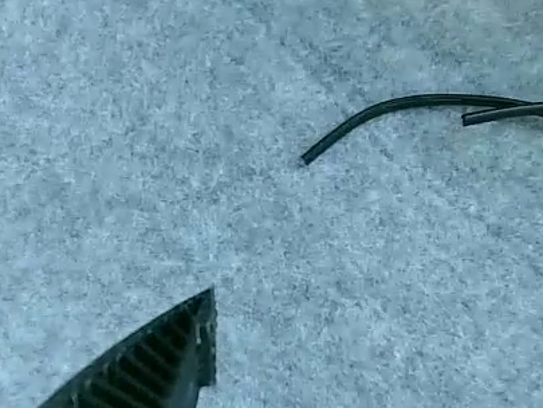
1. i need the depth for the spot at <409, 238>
212 millimeters
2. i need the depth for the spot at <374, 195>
216 millimeters
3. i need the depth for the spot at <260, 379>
210 millimeters
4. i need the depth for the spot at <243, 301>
216 millimeters
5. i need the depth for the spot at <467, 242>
209 millimeters
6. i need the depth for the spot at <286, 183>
222 millimeters
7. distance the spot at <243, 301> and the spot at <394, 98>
91 millimeters
